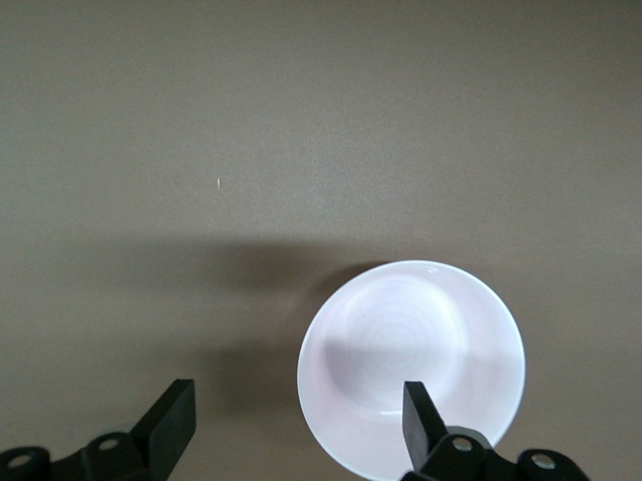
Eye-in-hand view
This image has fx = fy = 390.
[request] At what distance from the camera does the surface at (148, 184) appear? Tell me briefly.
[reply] Looks like 226 mm.
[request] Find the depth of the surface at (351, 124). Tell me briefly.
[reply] 232 mm or so.
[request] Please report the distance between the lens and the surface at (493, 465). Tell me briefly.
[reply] 103 mm from the camera.
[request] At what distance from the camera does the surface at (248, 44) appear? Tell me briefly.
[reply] About 225 mm.
